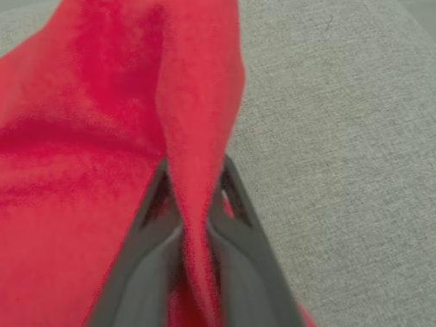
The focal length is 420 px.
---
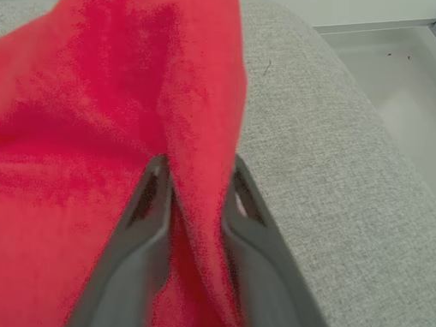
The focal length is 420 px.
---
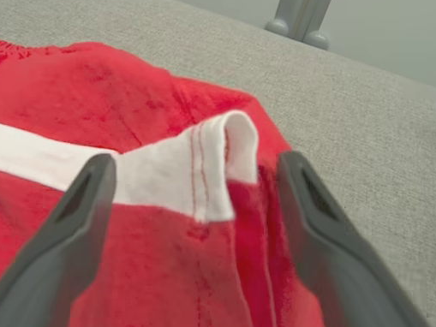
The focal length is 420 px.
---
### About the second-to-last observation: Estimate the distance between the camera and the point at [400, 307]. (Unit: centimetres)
About 20.8 centimetres.

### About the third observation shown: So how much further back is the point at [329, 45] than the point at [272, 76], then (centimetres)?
Around 35.1 centimetres deeper.

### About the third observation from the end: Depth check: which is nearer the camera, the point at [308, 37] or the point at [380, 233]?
The point at [380, 233] sits closer.

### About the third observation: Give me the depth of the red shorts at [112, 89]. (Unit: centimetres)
16.7 centimetres from the camera.

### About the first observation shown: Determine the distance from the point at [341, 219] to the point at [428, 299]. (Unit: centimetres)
About 4.9 centimetres, straight-line.

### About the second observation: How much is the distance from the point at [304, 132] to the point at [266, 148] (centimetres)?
That's roughly 3.0 centimetres.

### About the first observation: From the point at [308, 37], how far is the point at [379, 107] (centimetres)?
It comes to 6.4 centimetres.

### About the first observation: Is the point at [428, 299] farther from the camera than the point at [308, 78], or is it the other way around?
The point at [308, 78], it's more distant.

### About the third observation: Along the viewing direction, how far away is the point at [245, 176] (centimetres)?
The depth is 10.9 centimetres.

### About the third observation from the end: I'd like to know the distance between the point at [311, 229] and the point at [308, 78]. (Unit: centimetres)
My estimate is 9.6 centimetres.

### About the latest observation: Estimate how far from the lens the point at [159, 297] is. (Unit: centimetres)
It's roughly 12.2 centimetres from the lens.

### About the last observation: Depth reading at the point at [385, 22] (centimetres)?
Roughly 64.0 centimetres from the viewpoint.

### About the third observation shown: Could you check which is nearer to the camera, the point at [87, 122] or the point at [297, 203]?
The nearer one is the point at [297, 203].

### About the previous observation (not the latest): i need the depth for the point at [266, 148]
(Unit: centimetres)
23.6 centimetres from the camera.

